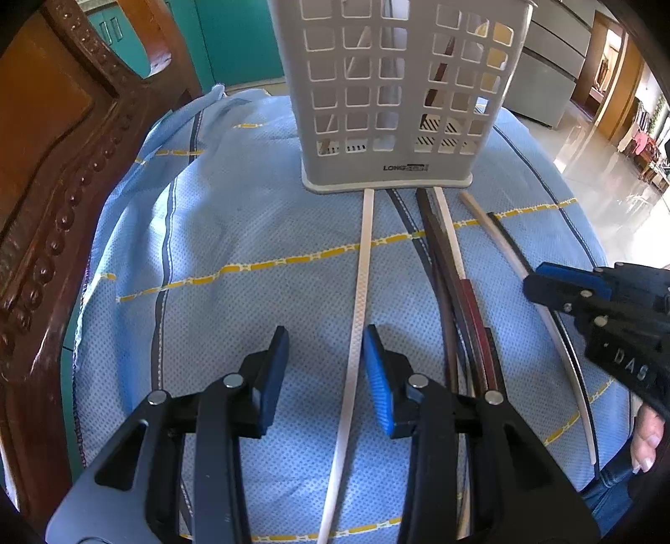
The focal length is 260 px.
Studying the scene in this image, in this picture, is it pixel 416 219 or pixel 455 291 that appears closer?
pixel 455 291

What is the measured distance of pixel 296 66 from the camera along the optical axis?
96 millimetres

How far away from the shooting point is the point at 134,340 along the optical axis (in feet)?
0.395

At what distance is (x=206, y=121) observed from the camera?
0.211 meters

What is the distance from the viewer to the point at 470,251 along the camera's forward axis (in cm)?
14.7

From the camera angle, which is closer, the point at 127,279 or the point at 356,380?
the point at 356,380

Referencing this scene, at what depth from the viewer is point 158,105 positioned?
142 millimetres

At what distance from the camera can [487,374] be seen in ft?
0.341

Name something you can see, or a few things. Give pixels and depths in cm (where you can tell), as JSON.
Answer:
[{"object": "blue cloth", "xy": [251, 218], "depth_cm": 16.3}, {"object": "carved wooden headboard", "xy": [63, 188]}, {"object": "white chopstick", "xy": [359, 300], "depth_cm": 13.5}, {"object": "white lattice utensil basket", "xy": [394, 92], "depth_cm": 11.0}]

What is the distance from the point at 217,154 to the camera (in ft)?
0.634

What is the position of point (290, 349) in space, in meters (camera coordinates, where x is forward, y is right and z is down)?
(0.125, -0.017, 0.040)

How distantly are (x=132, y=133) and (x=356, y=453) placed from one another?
23.1cm

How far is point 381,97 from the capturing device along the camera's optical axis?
11.4 cm

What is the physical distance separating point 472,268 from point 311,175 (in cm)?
12.2

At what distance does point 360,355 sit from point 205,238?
11.9cm

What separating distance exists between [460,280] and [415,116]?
9.9 centimetres

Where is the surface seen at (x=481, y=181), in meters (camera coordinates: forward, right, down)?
(0.175, 0.130, -0.073)
